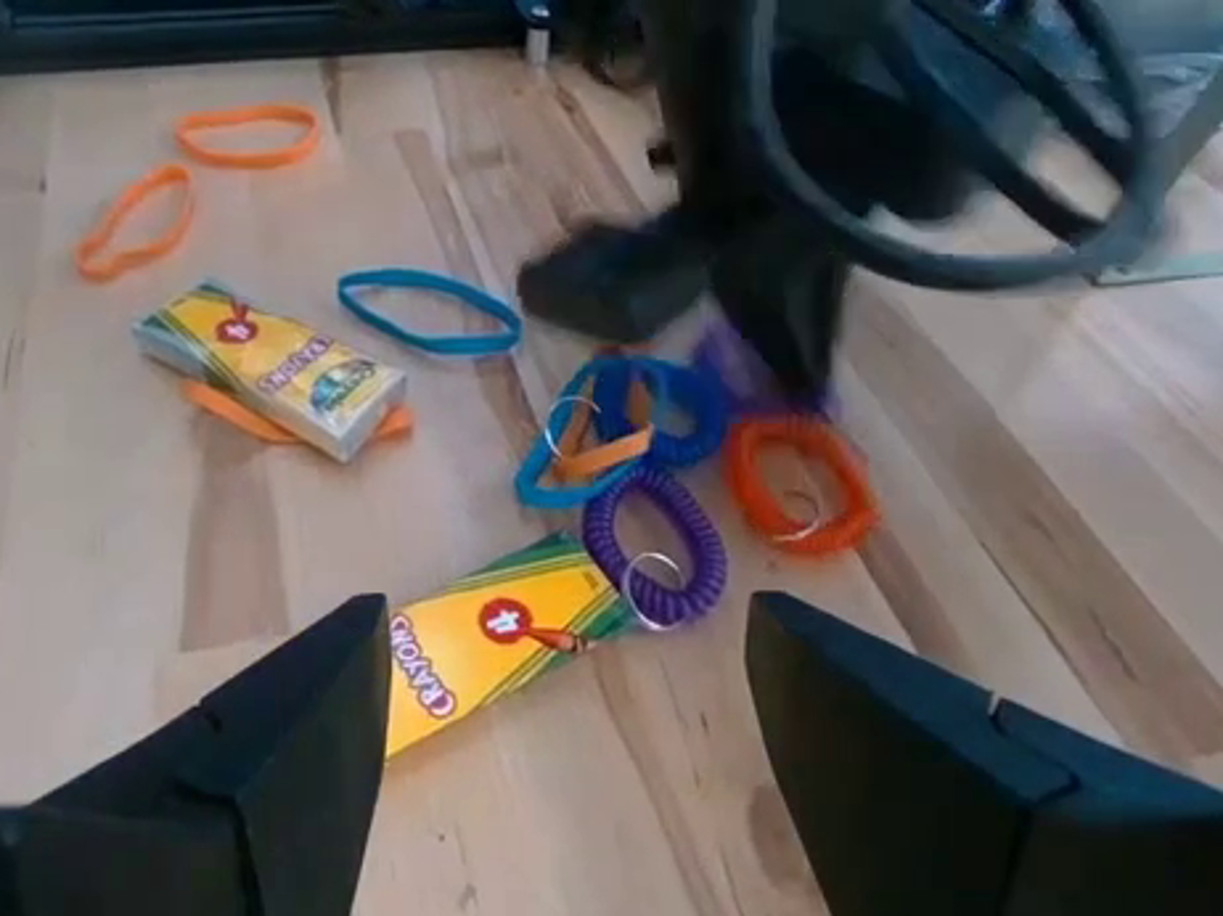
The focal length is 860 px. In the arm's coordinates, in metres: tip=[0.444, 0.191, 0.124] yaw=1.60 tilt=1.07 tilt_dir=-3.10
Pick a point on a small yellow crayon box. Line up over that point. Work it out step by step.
Small yellow crayon box: pixel (525, 612)
Going straight down, the gripper lands at: (554, 899)
Gap right in the image: about -0.007 m
Gap up in the image: about 0.073 m
Image right, in the arm's axes = (cos(yaw), sin(yaw)) = (cos(1.60), sin(1.60)) = (-0.029, 1.000)
Image up, in the arm's axes = (-sin(yaw), cos(yaw)) = (-1.000, -0.029)
Move = gap right * image right + gap up * image up = -0.007 * (-0.029, 1.000) + 0.073 * (-1.000, -0.029) = (-0.073, -0.009) m
New position = tip + move = (0.444, 0.191) + (-0.073, -0.009) = (0.371, 0.182) m
Distance to move = sqrt((-0.073)^2 + (-0.009)^2) = 0.074 m
Lined up to begin with (within 0.02 m)? 0.074 >= 0.02, so no
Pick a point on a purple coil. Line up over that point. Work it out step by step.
Purple coil: pixel (673, 607)
Going straight down, the gripper lands at: (554, 899)
Gap right in the image: about 0.037 m
Gap up in the image: about 0.079 m
Image right, in the arm's axes = (cos(yaw), sin(yaw)) = (cos(1.60), sin(1.60)) = (-0.029, 1.000)
Image up, in the arm's axes = (-sin(yaw), cos(yaw)) = (-1.000, -0.029)
Move = gap right * image right + gap up * image up = 0.037 * (-0.029, 1.000) + 0.079 * (-1.000, -0.029) = (-0.080, 0.035) m
New position = tip + move = (0.444, 0.191) + (-0.080, 0.035) = (0.364, 0.226) m
Distance to move = sqrt((-0.080)^2 + 0.035^2) = 0.087 m
Lined up to begin with (within 0.02 m)? 0.087 >= 0.02, so no
